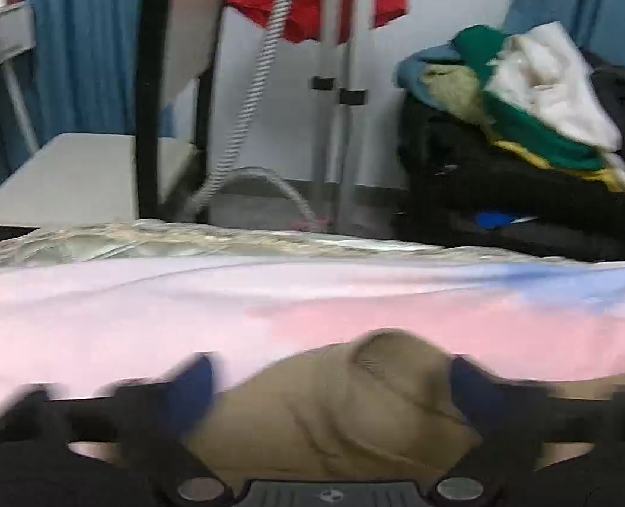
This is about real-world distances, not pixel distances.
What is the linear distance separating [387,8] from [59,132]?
1.229 meters

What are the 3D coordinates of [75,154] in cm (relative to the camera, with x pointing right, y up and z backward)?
(-52.5, 21.7, -87.3)

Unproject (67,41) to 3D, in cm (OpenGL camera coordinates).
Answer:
(-86.2, 73.3, -125.8)

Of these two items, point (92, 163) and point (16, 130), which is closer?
point (92, 163)

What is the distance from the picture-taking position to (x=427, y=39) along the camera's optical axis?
3.946 ft

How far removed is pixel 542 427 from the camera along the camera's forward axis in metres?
0.076

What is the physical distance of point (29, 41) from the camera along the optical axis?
3.876 feet

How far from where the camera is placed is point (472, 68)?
3.182 ft

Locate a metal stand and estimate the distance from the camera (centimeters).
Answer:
[352,38], 72.7 centimeters

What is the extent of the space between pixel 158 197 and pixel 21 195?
304 mm

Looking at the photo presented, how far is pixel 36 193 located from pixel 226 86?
67.9 cm

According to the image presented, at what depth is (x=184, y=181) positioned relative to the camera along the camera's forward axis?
33.88 inches

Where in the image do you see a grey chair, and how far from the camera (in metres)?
[103, 174], 0.808 metres

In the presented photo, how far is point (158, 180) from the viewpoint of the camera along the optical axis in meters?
0.691

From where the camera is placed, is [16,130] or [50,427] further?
[16,130]

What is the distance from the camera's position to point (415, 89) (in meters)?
1.073

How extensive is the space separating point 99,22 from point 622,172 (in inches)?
60.93

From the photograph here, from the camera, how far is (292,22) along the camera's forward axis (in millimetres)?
892

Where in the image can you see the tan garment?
[328, 411]

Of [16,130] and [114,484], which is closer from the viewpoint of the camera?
[114,484]
